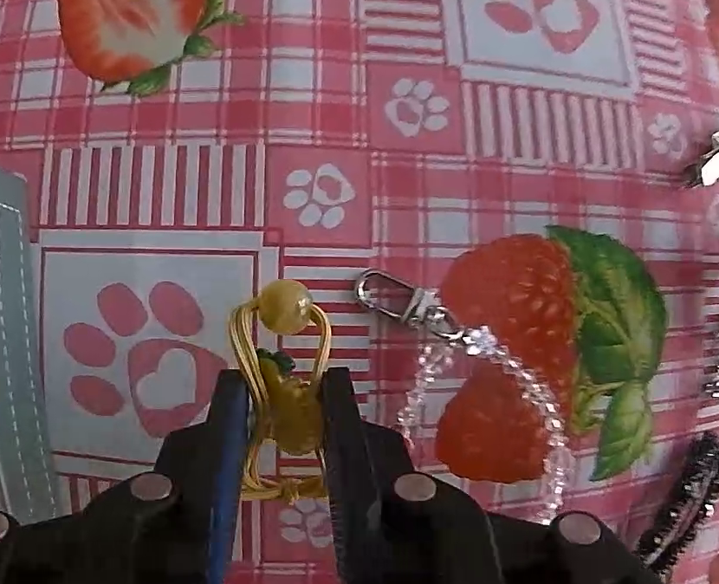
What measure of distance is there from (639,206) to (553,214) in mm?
37

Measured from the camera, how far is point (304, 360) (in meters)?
0.149

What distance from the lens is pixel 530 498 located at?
160 millimetres

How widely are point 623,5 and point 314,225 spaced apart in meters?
0.150

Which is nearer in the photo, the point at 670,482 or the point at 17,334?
the point at 17,334

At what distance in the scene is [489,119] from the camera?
158 mm

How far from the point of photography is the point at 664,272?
168 mm

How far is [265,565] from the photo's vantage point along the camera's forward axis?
0.484ft

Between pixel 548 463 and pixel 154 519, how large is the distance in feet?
0.436

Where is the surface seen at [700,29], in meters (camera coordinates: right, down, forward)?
(0.152, -0.106, 0.175)

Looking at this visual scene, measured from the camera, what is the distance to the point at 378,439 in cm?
9.1

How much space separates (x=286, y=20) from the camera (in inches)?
5.85

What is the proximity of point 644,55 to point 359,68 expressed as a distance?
113mm

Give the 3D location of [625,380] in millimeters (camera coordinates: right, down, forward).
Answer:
(91, 31, 165)

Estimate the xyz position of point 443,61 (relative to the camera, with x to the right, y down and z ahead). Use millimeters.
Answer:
(28, -71, 156)

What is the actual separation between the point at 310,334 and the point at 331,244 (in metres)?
0.026

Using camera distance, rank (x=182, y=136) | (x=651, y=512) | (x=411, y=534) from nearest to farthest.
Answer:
(x=411, y=534) → (x=182, y=136) → (x=651, y=512)

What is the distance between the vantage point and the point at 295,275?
0.149m

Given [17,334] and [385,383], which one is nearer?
[17,334]

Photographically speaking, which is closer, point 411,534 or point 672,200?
point 411,534

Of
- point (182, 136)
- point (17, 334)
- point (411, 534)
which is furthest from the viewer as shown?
point (182, 136)

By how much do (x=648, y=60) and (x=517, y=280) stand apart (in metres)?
0.105

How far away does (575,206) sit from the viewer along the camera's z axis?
16.3 centimetres
